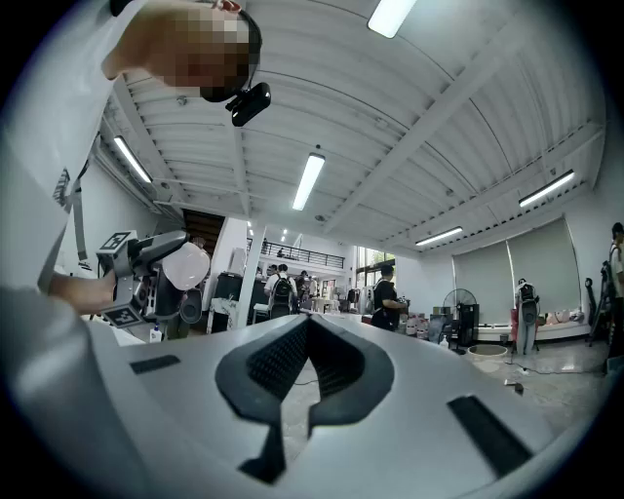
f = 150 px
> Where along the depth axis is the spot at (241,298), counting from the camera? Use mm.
Close to 2809 mm.
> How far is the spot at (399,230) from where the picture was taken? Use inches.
It's 134.0 in away.
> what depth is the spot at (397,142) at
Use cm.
Somewhere near 140.4 cm.
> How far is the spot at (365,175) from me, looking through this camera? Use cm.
That's 202.7 cm.
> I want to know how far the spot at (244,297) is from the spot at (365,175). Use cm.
Estimated: 319.9 cm.
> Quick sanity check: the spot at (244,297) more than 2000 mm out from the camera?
yes
